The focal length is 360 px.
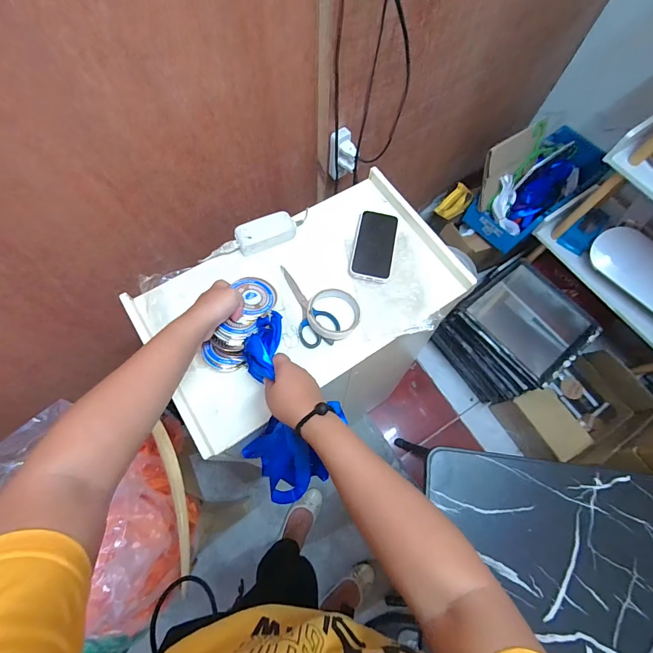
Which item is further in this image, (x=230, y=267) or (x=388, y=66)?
(x=388, y=66)

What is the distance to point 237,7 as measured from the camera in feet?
1.657

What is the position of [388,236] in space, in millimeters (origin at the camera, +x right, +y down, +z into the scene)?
(114, -165, 655)

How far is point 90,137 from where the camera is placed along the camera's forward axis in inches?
20.34

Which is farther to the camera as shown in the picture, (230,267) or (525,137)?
(525,137)

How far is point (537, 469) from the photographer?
2.162 feet

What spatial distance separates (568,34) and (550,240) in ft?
1.882

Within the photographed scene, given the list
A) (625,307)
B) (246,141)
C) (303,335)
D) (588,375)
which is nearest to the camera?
(303,335)

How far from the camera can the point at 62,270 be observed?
67.5 cm

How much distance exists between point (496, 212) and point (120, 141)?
1.094 metres

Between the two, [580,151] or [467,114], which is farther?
[580,151]

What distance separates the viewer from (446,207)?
45.86 inches

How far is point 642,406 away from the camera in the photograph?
1197 mm

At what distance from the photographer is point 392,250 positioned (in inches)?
25.45

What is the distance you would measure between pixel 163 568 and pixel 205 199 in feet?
2.206

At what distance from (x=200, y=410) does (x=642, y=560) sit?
79.1cm

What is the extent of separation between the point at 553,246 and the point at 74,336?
1389 millimetres

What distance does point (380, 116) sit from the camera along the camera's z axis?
0.815 m

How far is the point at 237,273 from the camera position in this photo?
625mm

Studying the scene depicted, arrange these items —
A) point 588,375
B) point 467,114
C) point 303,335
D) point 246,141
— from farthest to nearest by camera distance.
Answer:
point 588,375
point 467,114
point 246,141
point 303,335

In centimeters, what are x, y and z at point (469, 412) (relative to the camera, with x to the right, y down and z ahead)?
(57.7, 34.4, 143.3)

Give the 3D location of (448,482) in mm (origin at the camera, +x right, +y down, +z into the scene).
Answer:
(216, 276, 630)

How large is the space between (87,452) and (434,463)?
53.8cm
